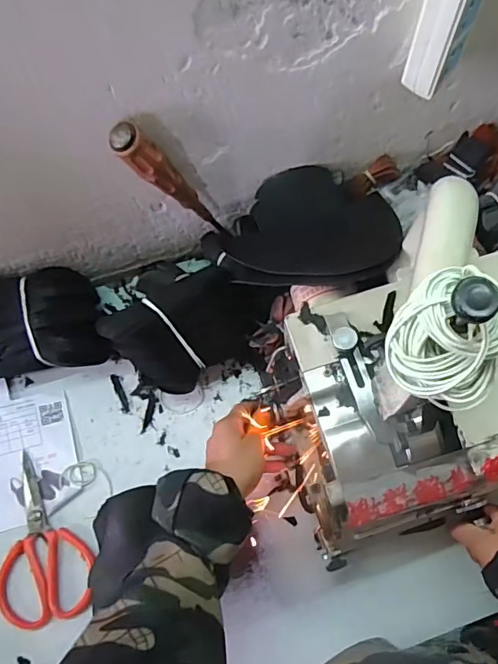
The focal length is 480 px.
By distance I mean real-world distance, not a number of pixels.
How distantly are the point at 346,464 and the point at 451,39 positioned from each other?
0.364m

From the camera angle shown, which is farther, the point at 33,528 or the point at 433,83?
the point at 33,528

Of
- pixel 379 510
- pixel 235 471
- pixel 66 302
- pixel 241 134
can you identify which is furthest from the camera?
pixel 66 302

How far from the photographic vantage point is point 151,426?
23.24 inches

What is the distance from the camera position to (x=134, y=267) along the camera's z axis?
2.190ft

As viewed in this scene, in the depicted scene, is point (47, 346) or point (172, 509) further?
point (47, 346)

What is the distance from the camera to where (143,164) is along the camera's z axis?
47.6 cm

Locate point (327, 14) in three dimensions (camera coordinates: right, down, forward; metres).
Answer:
(0.071, -0.254, 0.436)

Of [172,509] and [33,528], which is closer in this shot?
[172,509]

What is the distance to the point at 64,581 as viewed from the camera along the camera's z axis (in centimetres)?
53.0

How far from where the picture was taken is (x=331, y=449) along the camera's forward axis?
41.7cm

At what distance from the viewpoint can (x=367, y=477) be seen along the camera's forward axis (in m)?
0.404

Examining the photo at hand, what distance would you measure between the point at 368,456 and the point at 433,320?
20.8 centimetres

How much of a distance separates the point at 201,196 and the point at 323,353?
249 millimetres

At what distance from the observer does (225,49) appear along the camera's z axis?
44.1 centimetres

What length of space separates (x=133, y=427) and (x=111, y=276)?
19.8cm

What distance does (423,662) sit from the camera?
31.4 centimetres

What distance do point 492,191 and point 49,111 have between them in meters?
0.584

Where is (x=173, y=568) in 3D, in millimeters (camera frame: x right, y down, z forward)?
(-57, 190, 371)

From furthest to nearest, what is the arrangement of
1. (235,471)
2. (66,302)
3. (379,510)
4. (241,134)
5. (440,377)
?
(66,302), (241,134), (235,471), (379,510), (440,377)

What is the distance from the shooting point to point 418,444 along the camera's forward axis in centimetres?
40.9

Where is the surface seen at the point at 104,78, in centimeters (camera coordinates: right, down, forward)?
(-18.7, -33.6, 76.8)

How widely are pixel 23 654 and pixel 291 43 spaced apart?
2.129ft
